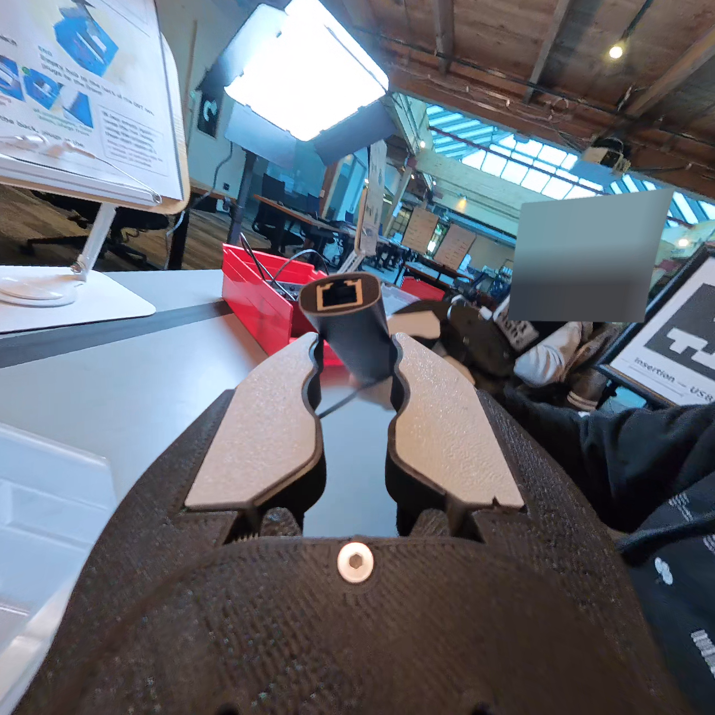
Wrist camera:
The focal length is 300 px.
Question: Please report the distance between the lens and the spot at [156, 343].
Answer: approximately 396 millimetres

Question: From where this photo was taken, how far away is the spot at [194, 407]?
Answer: approximately 326 millimetres

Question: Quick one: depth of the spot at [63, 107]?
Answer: approximately 313 millimetres

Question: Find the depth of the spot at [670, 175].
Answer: approximately 3885 millimetres

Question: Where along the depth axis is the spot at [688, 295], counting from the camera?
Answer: approximately 602 millimetres

